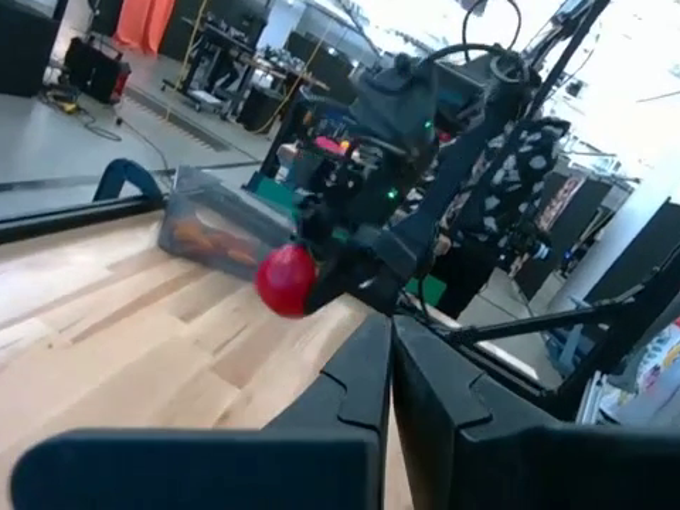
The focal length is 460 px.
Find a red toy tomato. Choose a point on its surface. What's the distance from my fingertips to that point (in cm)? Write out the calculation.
Where the fingertips would meet: pixel (393, 339), depth ≈ 11.0 cm
Red toy tomato: pixel (286, 271), depth ≈ 42.9 cm
Ahead = object depth - fingertip depth = 42.9 - 11.0 = 31.9 cm
Right of the fingertips ≈ -7.0 cm
Down from the fingertips ≈ -0.7 cm
Distance = √(ahead² + right² + down²) = √(31.9² + (-7.0)² + (-0.7)²) = 32.7 cm
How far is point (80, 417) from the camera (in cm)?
32.8
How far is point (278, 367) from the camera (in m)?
0.50
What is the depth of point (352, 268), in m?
0.43
